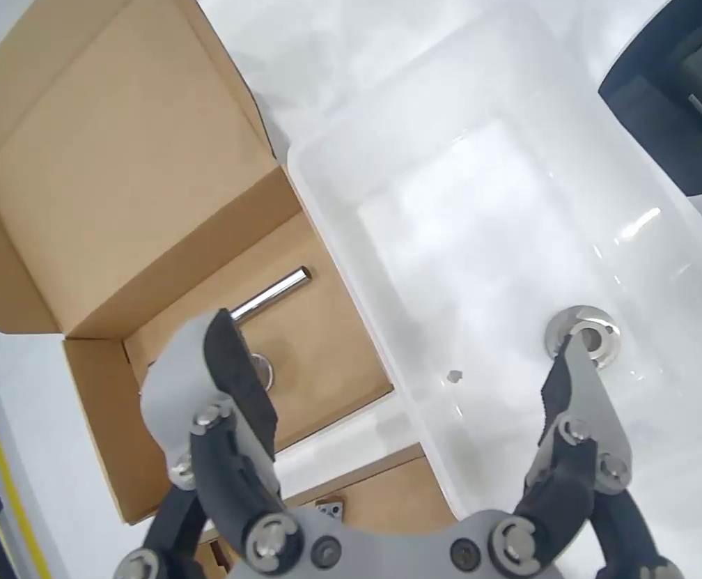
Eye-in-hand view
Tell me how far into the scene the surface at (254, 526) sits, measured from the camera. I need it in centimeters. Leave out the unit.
6.4
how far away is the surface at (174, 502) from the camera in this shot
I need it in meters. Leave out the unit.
0.079
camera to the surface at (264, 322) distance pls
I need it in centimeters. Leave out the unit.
35.9
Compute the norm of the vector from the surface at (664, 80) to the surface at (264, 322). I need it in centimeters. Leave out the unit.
67.2
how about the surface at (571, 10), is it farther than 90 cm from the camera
no
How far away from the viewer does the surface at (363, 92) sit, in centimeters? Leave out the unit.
34.8
